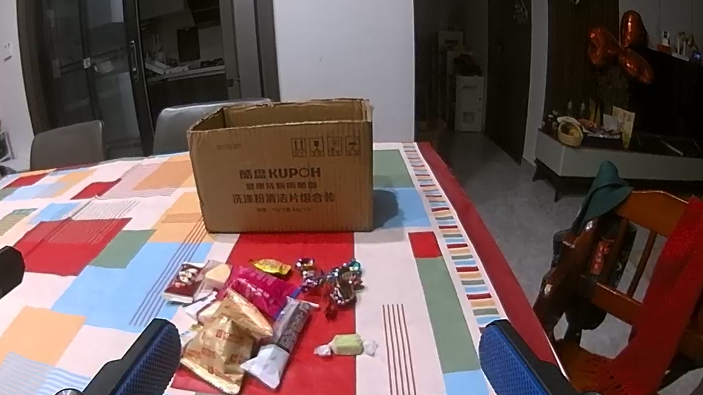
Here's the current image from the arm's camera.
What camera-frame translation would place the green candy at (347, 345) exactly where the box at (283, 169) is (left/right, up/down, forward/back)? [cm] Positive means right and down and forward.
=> [-7.2, -16.7, +14.8]
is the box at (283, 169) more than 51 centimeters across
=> no
